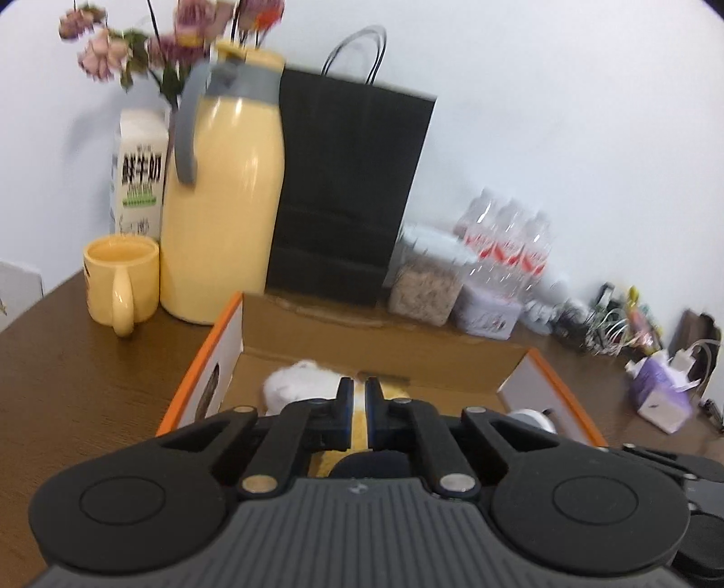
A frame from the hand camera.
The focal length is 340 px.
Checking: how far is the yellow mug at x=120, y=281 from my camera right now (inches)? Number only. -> 10.6
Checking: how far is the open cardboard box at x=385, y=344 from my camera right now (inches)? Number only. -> 13.4
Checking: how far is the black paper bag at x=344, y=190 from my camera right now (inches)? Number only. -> 17.9
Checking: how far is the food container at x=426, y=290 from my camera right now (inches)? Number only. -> 19.6
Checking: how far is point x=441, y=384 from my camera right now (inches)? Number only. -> 14.5
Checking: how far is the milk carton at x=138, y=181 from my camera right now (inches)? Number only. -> 14.3
